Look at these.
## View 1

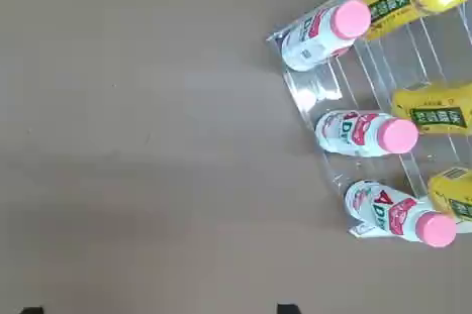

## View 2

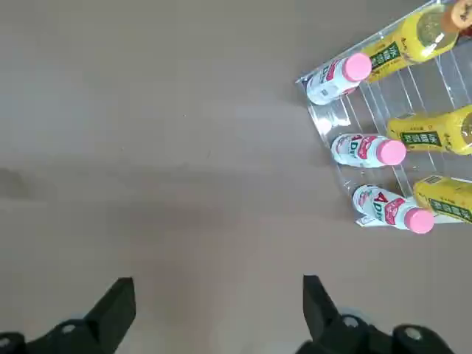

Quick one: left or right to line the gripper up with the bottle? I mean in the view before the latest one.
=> right
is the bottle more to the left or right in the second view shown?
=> right
